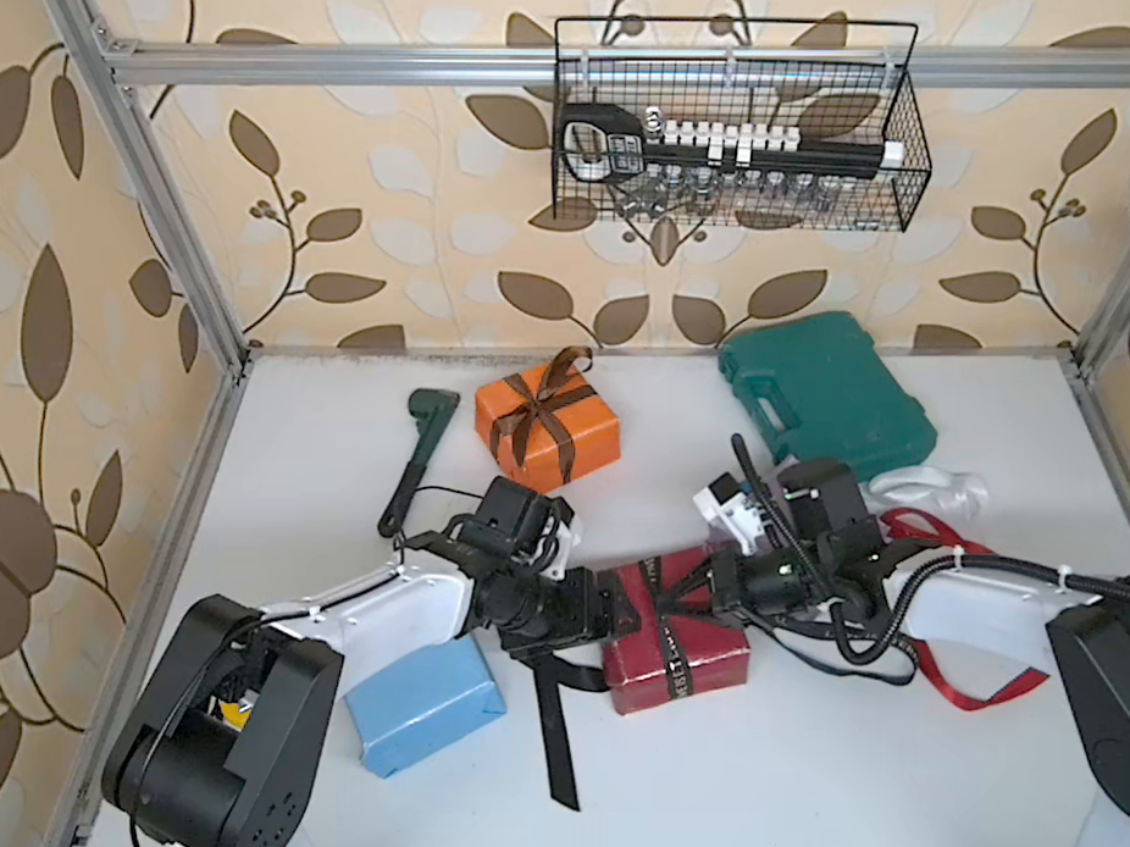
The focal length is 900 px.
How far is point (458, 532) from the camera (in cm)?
75.5
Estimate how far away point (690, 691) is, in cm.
88.9
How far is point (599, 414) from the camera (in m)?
1.066
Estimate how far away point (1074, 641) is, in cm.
49.7
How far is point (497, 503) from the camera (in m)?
0.756
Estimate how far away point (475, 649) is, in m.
0.882
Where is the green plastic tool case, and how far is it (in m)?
(818, 386), 1.132 m
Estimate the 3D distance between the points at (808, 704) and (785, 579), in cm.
19.2
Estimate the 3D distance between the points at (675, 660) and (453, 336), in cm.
58.9
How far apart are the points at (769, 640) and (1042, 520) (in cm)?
37.6
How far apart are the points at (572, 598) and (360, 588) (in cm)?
28.2
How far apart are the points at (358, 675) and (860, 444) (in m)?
0.692
